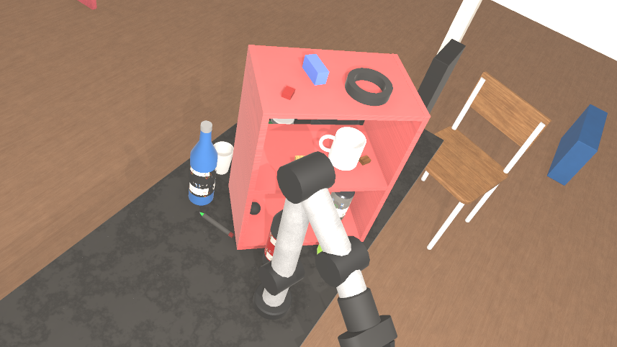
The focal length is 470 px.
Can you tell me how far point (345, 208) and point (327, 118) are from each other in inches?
18.77

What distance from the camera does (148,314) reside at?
118.6 cm

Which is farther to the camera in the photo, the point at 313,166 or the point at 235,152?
the point at 235,152

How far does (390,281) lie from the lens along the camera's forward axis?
2.51 meters

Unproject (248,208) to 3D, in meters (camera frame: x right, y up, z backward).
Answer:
(-0.156, -0.090, -1.223)

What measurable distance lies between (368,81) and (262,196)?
54.5 centimetres

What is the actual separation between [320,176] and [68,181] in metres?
2.05

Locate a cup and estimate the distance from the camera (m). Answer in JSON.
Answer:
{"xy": [223, 160], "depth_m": 1.480}

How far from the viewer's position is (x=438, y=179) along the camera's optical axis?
2.46m

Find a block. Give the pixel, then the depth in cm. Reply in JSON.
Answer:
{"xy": [288, 93], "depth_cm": 102.6}

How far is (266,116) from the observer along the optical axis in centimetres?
99.2

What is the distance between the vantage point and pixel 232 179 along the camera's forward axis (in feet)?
4.66

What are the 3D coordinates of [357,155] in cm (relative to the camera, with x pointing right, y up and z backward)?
(13.0, 4.7, -125.4)

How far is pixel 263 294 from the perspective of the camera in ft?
4.04

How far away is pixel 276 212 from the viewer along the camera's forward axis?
146.6cm

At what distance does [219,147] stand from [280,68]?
0.50m

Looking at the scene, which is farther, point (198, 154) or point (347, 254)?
point (198, 154)

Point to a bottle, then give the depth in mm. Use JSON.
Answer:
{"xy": [203, 168], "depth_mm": 1317}

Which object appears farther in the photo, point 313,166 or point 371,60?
point 371,60

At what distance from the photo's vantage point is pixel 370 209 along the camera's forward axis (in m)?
1.39
